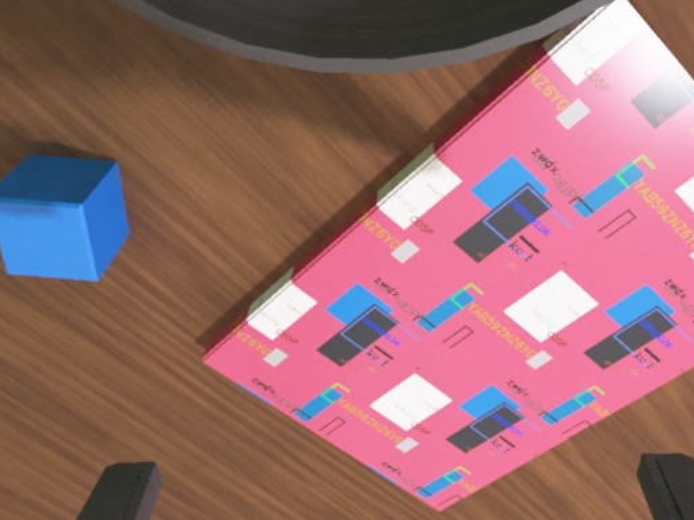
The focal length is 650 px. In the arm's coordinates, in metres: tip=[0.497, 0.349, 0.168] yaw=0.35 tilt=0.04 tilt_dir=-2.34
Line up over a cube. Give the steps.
Cube: pixel (58, 217)
Where the gripper would land: (404, 221)
Gap right in the picture ~ -0.098 m
Gap up in the picture ~ 0.014 m
Picture right, in the arm's axes = (cos(yaw), sin(yaw)) = (cos(0.35), sin(0.35)) = (0.939, 0.343)
Picture up, in the arm's axes = (-sin(yaw), cos(yaw)) = (-0.343, 0.939)
Move = gap right * picture right + gap up * picture up = -0.098 * (0.939, 0.343) + 0.014 * (-0.343, 0.939) = (-0.097, -0.020) m
Target = tip + move = (0.497, 0.349) + (-0.097, -0.020) = (0.400, 0.329) m
Distance to move = sqrt((-0.097)**2 + (-0.020)**2) = 0.099 m
Lined up already (within 0.02 m)? 0.099 >= 0.02, so no
